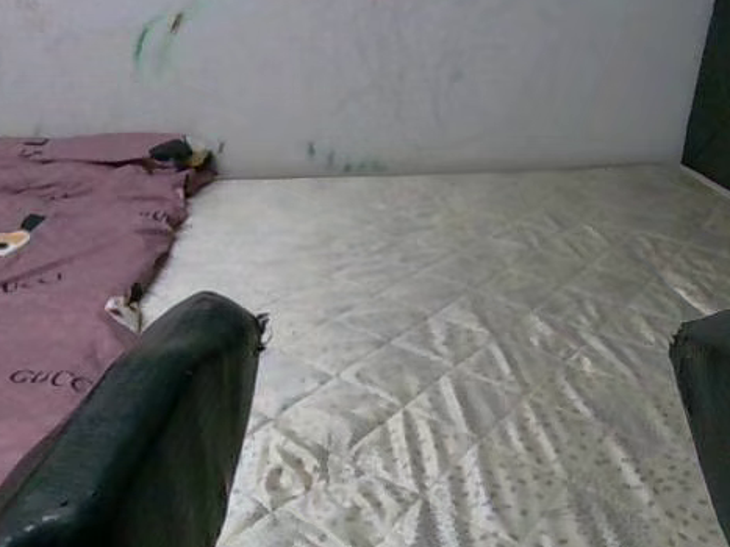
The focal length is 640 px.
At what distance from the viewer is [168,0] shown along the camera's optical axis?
49.02 inches

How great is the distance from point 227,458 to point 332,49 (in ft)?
4.244

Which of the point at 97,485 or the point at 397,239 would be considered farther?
the point at 397,239

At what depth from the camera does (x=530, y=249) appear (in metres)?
1.044

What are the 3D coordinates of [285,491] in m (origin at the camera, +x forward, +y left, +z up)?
(0.588, 0.073, -0.200)

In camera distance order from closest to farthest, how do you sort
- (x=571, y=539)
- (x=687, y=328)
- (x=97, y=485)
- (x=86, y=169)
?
(x=97, y=485) → (x=687, y=328) → (x=571, y=539) → (x=86, y=169)

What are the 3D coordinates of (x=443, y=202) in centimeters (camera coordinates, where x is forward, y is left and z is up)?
(124.2, -15.1, 13.7)

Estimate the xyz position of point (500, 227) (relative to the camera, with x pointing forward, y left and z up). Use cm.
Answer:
(112.7, -24.1, 8.1)

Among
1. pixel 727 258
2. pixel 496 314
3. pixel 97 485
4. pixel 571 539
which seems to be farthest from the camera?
pixel 727 258

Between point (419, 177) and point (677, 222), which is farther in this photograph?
point (419, 177)

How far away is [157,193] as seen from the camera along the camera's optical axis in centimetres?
117.2

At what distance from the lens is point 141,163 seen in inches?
48.78

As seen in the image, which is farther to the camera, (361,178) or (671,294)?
(361,178)

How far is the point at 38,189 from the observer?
3.880 ft

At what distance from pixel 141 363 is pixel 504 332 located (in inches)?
30.43

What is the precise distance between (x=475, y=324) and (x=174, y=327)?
0.776 m

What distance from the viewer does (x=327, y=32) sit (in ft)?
4.210

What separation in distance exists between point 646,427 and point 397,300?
1.233 ft

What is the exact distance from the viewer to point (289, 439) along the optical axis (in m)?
0.649

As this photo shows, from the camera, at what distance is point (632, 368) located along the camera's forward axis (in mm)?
744

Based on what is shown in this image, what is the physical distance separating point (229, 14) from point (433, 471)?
998 mm

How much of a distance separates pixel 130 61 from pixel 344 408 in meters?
0.913

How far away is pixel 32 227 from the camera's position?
41.61 inches
